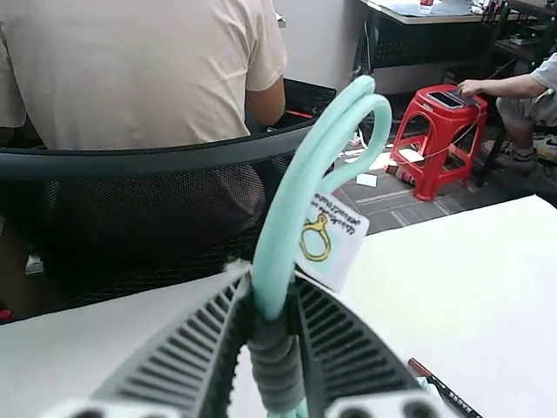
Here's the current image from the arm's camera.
camera to pixel [30, 391] longer than camera to pixel [158, 138]? True or false? -> False
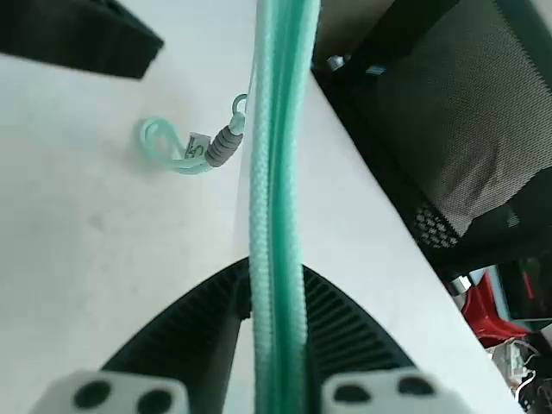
camera to pixel [323, 360] longer than camera to pixel [258, 132]? True or false? -> False
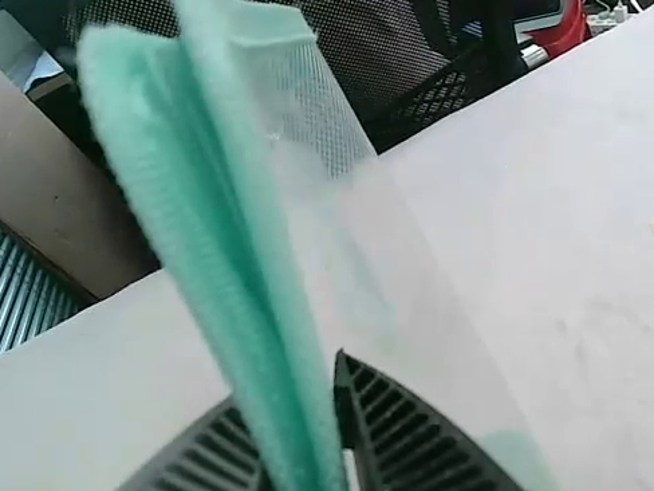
camera to pixel [166, 488] longer than camera to pixel [544, 468]? True or false? -> False
